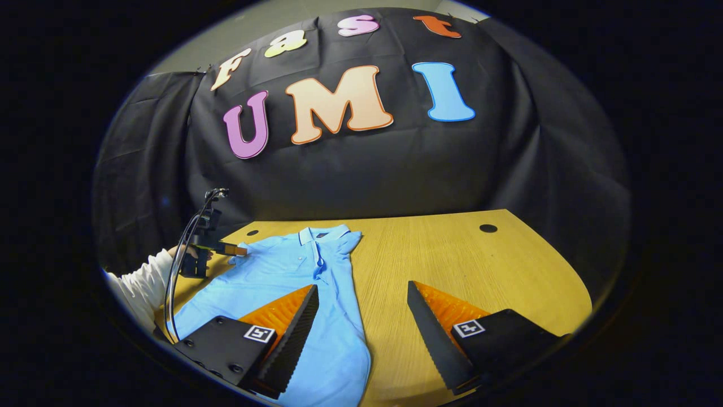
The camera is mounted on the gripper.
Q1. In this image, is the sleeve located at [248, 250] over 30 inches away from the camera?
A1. No.

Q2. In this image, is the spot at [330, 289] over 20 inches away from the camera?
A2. No.

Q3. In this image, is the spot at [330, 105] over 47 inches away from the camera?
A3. No.

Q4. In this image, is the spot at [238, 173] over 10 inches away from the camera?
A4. Yes.

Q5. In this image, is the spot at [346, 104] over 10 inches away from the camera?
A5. Yes.

